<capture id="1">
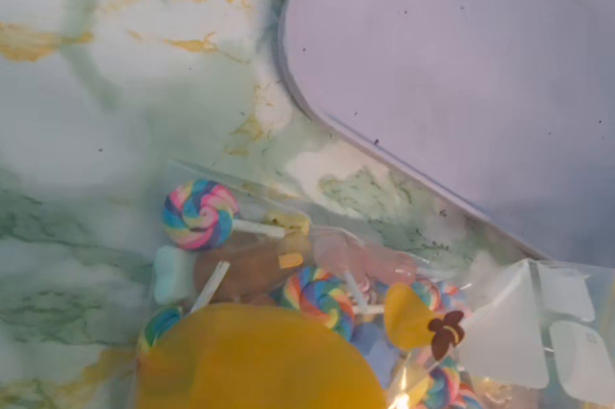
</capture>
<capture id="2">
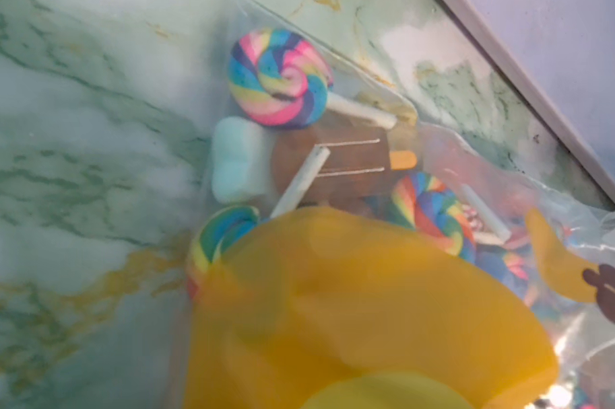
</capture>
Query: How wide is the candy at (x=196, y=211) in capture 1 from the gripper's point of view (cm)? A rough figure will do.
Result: Best guess: 3 centimeters.
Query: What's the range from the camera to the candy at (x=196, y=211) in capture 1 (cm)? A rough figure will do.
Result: Roughly 16 centimeters from the viewpoint.
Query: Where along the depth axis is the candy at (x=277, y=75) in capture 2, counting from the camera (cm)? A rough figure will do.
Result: Roughly 11 centimeters.
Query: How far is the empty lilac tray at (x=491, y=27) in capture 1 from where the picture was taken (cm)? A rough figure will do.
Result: Around 26 centimeters.
